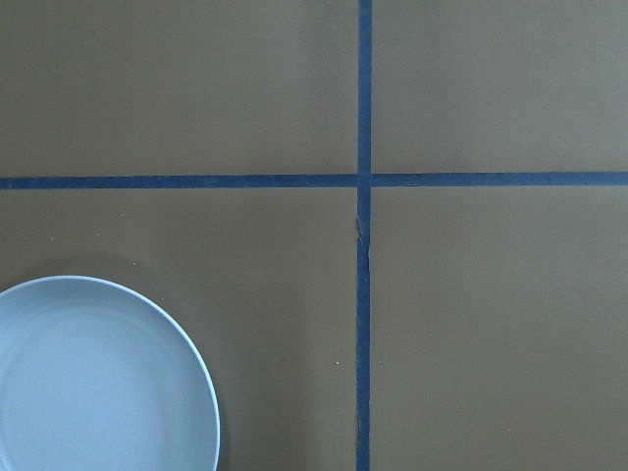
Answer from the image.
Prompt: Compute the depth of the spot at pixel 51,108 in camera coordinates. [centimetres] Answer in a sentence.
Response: It's 37 cm away.

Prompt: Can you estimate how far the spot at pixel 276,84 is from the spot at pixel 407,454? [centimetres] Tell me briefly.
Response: About 30 cm, straight-line.

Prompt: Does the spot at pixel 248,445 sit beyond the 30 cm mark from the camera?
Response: Yes.

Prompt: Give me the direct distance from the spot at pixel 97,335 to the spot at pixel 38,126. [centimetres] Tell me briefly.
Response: Close to 18 cm.

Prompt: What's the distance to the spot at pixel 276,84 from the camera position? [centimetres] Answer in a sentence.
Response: That's 35 cm.

